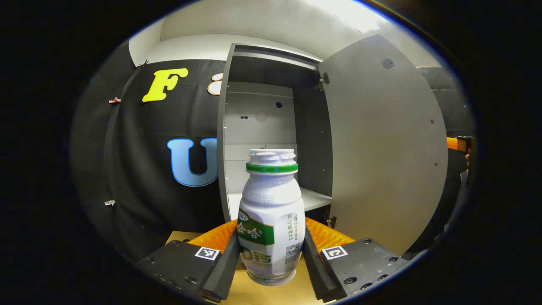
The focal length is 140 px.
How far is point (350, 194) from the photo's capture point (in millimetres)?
343

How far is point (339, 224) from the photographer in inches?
14.41

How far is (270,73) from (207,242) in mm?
652

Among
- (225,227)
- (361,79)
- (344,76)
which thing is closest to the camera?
(225,227)

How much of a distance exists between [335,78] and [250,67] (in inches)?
13.21

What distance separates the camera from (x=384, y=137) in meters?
0.24

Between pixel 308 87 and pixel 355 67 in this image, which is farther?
pixel 308 87

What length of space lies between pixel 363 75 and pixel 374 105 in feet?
0.37

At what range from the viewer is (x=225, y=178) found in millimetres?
291

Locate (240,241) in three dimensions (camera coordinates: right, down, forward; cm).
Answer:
(-2.5, 8.6, 9.3)

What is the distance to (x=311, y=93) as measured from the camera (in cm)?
51.8

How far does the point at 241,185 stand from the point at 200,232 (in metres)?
0.50

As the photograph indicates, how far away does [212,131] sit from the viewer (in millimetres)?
719

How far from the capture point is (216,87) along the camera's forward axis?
74.2cm

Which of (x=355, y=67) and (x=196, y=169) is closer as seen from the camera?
(x=355, y=67)

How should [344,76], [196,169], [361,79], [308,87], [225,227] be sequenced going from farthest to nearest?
[196,169] → [308,87] → [344,76] → [361,79] → [225,227]

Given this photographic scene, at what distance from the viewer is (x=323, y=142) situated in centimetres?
48.0

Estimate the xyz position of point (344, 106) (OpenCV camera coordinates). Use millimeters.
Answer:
(235, -171, 351)

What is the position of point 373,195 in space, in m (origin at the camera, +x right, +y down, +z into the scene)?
(0.274, 0.124, 0.265)

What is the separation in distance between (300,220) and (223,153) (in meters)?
0.24

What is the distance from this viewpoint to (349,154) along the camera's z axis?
1.171 feet

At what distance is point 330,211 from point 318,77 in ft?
1.96

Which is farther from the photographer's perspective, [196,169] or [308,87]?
[196,169]
